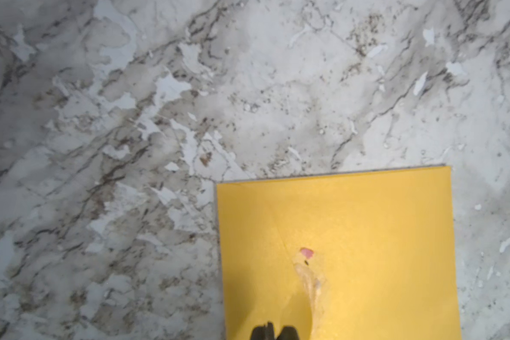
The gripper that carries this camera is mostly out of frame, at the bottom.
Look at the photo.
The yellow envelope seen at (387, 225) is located 71 millimeters from the end effector's fingertips.
